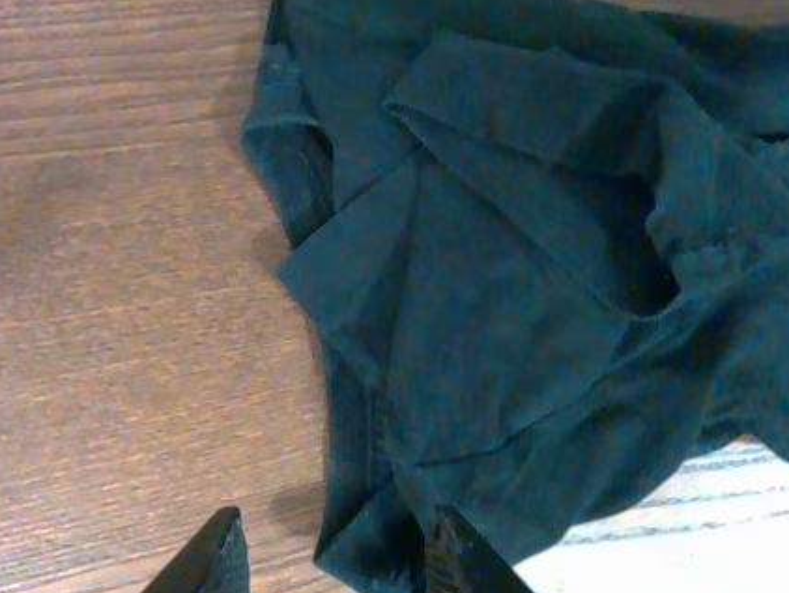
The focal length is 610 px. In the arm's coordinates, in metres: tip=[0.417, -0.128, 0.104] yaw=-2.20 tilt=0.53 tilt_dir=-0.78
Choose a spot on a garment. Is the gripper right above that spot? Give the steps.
Garment: pixel (599, 189)
Spot straight below the gripper: (310, 445)
Offset right in the image ≈ 0.094 m
Offset up in the image ≈ 0.085 m
Image right, in the arm's axes = (cos(yaw), sin(yaw)) = (cos(-2.20), sin(-2.20)) = (-0.589, -0.808)
Image up, in the arm's axes = (-sin(yaw), cos(yaw)) = (0.808, -0.589)
Move = offset right · image right + offset up · image up = 0.094 · (-0.589, -0.808) + 0.085 · (0.808, -0.589) = (0.013, -0.126) m
Target = tip + move = (0.417, -0.128) + (0.013, -0.126) = (0.430, -0.254) m
Length of the move = √(0.013² + (-0.126)²) = 0.127 m
Lined up (within 0.02 m)? 0.127 ≥ 0.02, so no
